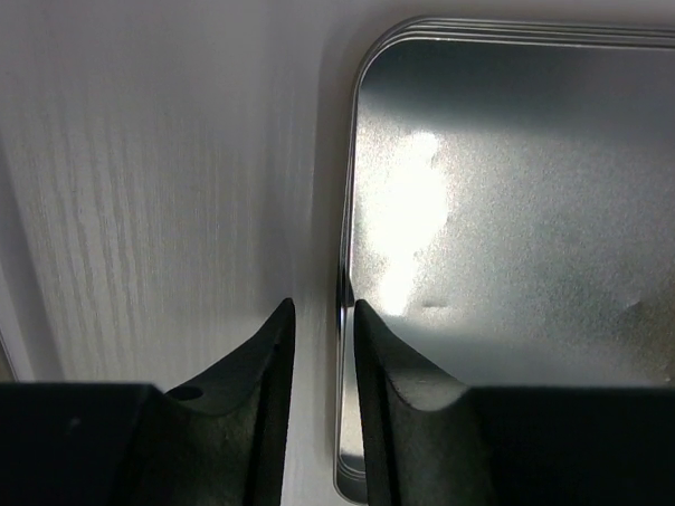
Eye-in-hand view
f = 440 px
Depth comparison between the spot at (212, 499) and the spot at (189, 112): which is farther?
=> the spot at (189, 112)
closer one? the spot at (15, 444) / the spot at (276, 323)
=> the spot at (15, 444)
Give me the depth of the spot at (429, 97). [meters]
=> 0.132 m
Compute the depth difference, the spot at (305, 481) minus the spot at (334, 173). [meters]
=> 0.054 m
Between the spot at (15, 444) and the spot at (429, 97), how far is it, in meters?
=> 0.128 m
